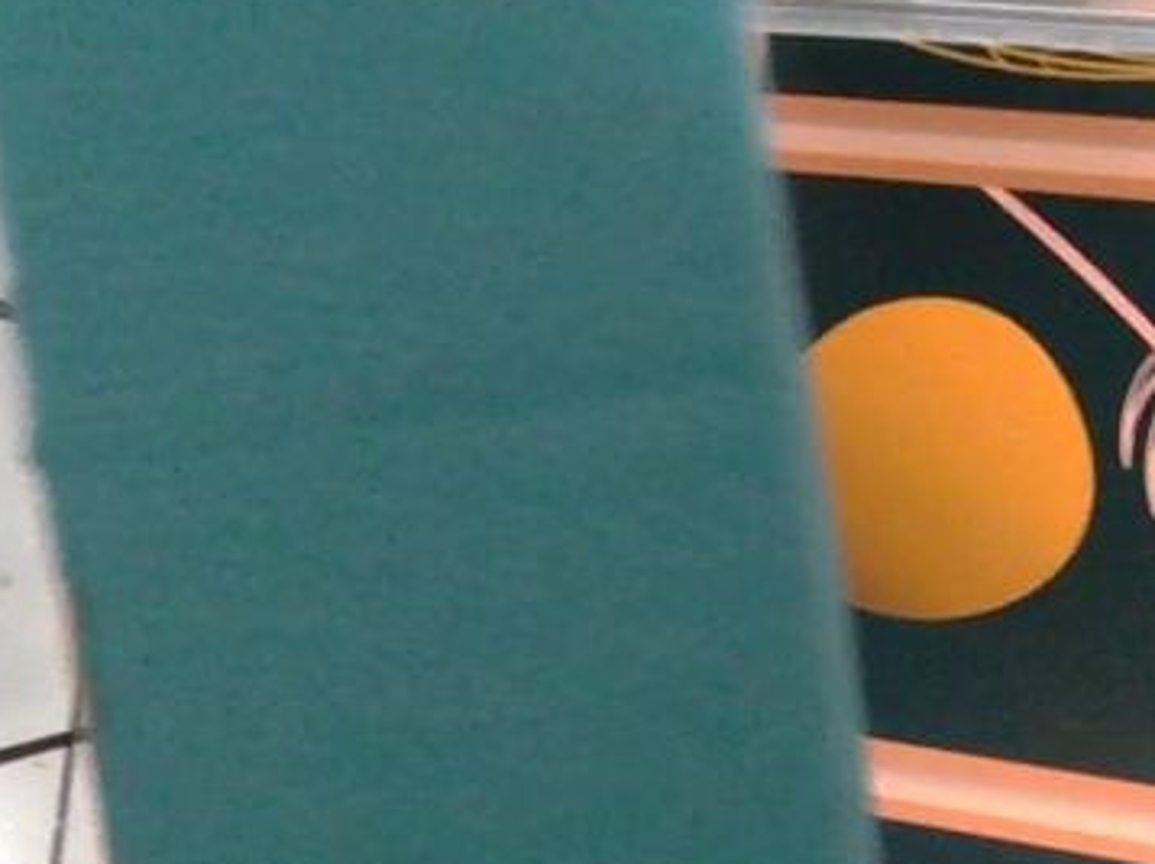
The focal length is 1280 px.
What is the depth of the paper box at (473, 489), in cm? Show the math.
Physical size: about 3.1 cm
Endpoints: (59, 554), (813, 437)
Size in the image = sqrt((813 - 59)^2 + (554 - 437)^2) = 763 px
Distance = focal length * physical size / size in the image = 1280 * 3.1 / 763 = 5.2 cm
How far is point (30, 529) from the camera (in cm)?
29.3
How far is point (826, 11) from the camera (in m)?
0.705
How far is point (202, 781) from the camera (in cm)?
5.2
